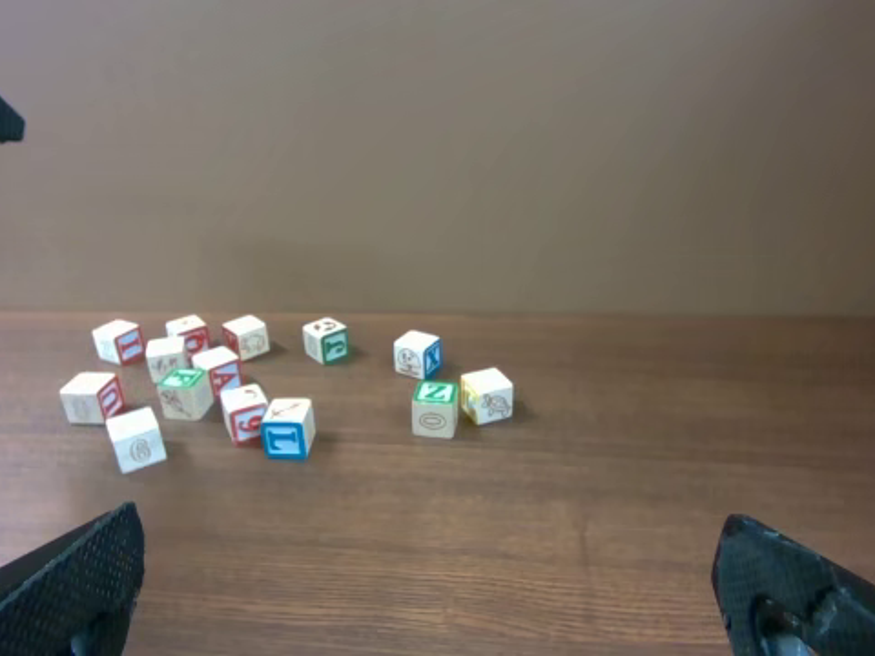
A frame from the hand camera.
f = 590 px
<question>If the blue-edged cube at [287, 421] must end up exactly halfway across the photo, which way does it travel, right or left?</question>
<answer>right</answer>
<question>Suppose a coordinate system puts the blue-edged cube at [287, 421] at a lower x than the pale cube at [133, 429]. Toward which image side, left or right, does x increase?</question>
<answer>left</answer>
<question>Turning the photo upside down by spinning it 180 degrees, on which side would the pale cube at [133, 429] appear, left or right?</question>
<answer>right</answer>
